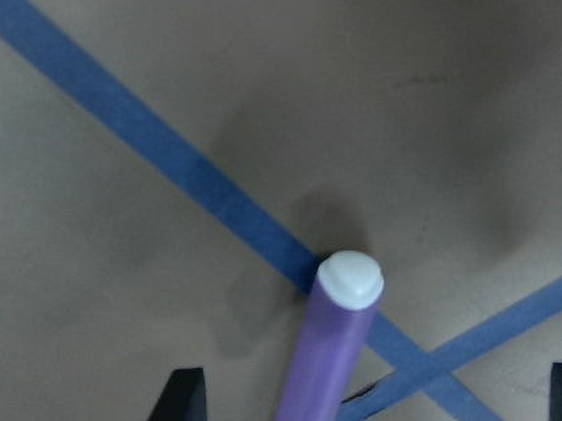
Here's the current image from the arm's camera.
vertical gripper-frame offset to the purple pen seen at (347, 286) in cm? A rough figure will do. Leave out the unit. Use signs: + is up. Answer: 3
